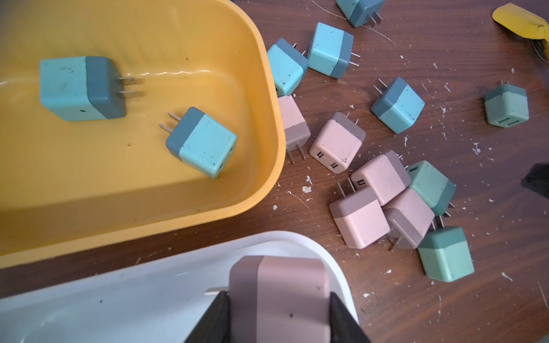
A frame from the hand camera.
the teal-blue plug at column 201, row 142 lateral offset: left: 60 millimetres
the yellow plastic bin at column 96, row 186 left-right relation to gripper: left
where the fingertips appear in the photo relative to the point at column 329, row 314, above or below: above
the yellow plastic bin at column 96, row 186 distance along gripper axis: 81 millimetres
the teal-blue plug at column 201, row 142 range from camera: 157 millimetres
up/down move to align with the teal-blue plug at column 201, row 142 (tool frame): up: 47 millimetres
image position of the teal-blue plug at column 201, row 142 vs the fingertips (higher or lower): higher
